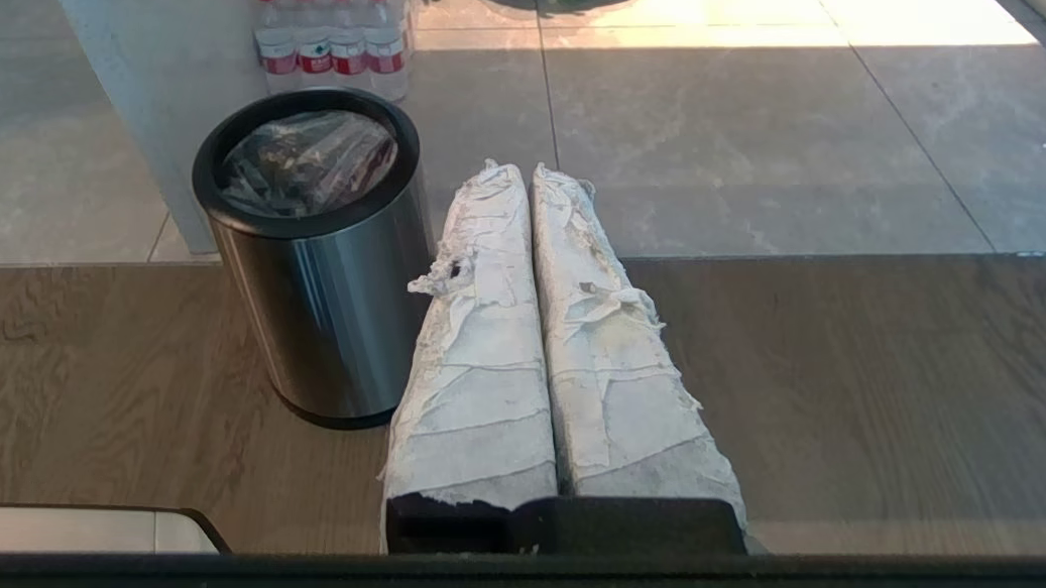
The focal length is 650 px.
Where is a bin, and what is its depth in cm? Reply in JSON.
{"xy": [325, 266], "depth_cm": 56.7}
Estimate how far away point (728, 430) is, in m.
0.757
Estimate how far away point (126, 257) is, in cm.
94.9
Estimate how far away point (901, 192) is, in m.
1.013
